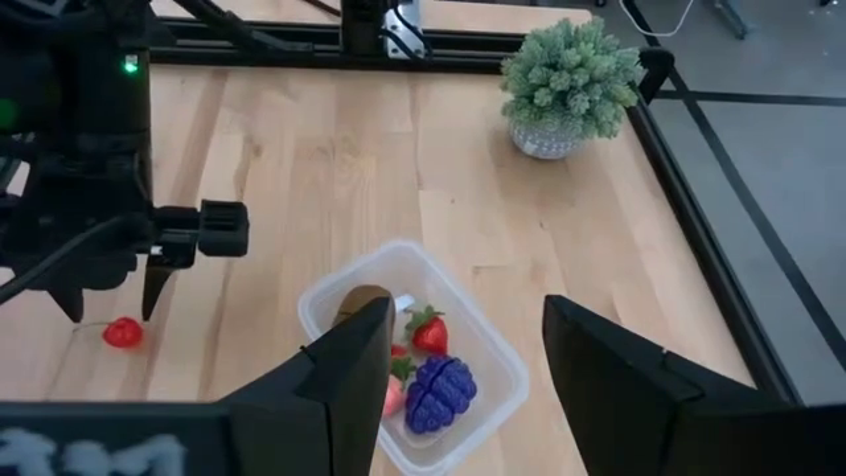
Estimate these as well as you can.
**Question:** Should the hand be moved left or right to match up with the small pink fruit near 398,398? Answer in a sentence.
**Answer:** Compared with the jaws, the small pink fruit near 398,398 is off to the left.

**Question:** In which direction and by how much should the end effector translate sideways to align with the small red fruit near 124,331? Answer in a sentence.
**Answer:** To line the gripper up with the small red fruit near 124,331, it needs to move 258 millimetres left.

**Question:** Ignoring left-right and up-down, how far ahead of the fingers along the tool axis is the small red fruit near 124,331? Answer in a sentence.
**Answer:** In the pointing direction, the distance still to close between the jaws and the small red fruit near 124,331 is 204 millimetres.

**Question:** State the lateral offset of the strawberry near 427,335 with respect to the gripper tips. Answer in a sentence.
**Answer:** The left/right displacement of the strawberry near 427,335 relative to the tool tip is 8 millimetres left.

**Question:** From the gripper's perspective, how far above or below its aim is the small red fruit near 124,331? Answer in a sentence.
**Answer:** In gripper coordinates, the vertical delta from the gripper's pointing axis to the small red fruit near 124,331 is 137 millimetres down.

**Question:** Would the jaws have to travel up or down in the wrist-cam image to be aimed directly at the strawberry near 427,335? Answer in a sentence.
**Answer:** Going by the hand-eye camera, the hand must shift toward the strawberry near 427,335 down.

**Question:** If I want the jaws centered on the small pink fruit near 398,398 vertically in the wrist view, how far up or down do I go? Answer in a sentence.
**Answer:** To line the gripper up with the small pink fruit near 398,398 in its own frame, it must move 180 millimetres down.

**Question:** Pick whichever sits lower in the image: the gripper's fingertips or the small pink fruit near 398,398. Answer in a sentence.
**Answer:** The small pink fruit near 398,398 is lower in the image.

